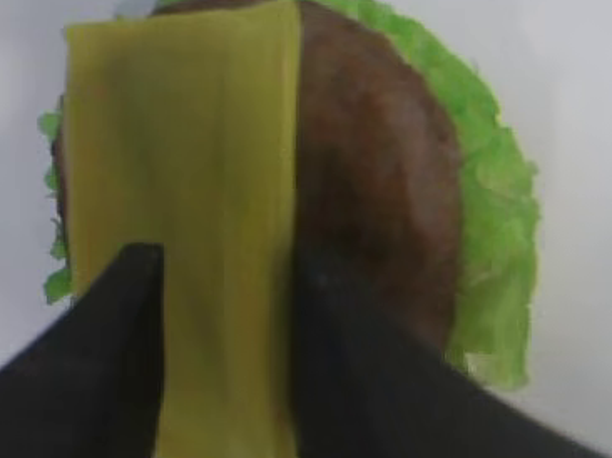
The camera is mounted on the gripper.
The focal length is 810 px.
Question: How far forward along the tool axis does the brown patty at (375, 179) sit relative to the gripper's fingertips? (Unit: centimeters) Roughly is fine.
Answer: approx. 3cm

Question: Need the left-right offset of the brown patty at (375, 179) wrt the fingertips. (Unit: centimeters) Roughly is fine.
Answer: right by 3cm

